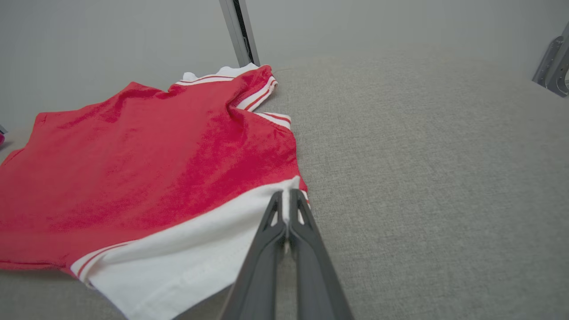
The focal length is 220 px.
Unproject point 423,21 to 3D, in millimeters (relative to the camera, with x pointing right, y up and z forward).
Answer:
(412, 458, 635)

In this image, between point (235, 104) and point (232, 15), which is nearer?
point (235, 104)

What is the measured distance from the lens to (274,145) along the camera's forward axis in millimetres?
190

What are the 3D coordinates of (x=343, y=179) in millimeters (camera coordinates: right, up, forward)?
(47, -2, 177)

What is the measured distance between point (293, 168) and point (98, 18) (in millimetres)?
799

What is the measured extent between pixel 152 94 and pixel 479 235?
40.4cm

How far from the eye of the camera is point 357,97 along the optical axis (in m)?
0.256

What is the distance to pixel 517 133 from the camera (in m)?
0.187

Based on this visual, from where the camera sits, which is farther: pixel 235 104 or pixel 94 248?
pixel 235 104

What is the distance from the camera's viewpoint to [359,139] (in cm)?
20.3

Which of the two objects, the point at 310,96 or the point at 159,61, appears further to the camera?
the point at 159,61

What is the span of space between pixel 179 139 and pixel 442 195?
0.801ft

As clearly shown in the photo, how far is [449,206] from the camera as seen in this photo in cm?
15.2

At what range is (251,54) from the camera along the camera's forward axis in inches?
27.39

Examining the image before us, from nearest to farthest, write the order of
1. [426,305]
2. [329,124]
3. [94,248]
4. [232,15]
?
[426,305] < [94,248] < [329,124] < [232,15]

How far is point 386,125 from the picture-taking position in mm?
213

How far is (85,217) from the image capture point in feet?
0.601

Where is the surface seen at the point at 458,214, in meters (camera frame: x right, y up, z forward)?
(0.118, -0.026, 0.147)

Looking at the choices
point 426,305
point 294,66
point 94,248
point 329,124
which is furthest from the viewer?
point 294,66

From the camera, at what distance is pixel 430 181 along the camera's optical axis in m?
0.166

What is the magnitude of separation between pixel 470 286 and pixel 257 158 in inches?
6.53

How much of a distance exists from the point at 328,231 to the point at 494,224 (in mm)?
108

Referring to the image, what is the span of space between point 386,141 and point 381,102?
6.6cm
